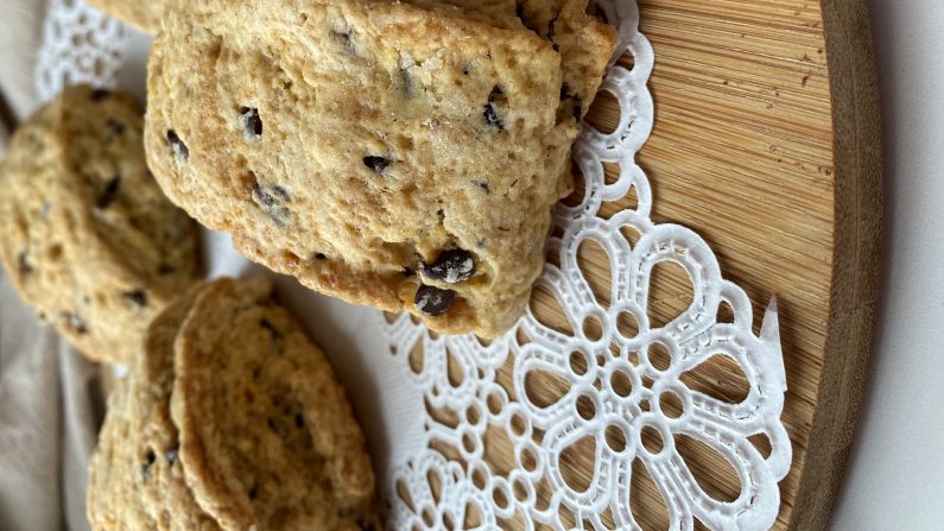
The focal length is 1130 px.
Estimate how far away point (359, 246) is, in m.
0.163
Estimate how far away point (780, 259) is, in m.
0.148
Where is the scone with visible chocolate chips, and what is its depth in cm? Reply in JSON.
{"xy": [373, 95], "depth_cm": 15.5}
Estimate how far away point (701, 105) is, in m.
0.153
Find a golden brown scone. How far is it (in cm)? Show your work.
Position in the image: (89, 223)
Edges: (56, 100), (127, 361)
Span in the image = √((127 − 56)² + (361 − 100)²) = 270 px
Real span ≈ 5.7 cm
Depth = focal length × real span ÷ span in the image = 1130 × 5.7 ÷ 270 = 23.9 cm
